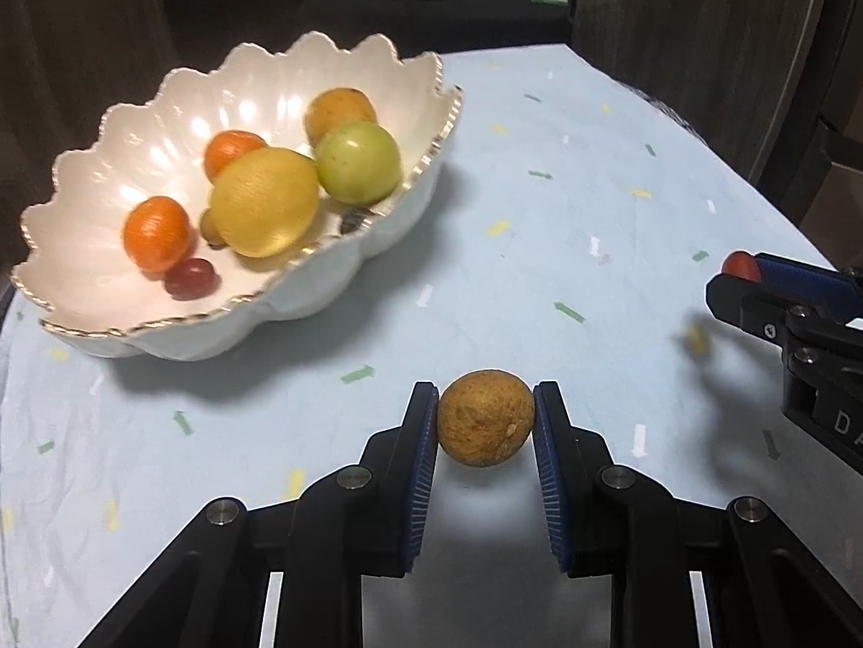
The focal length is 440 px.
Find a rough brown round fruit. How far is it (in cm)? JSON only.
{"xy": [486, 416], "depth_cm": 10.3}
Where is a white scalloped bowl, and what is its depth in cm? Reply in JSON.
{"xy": [131, 165], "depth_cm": 23.7}
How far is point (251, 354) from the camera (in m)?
0.187
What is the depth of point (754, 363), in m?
0.185
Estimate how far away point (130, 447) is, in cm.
14.6
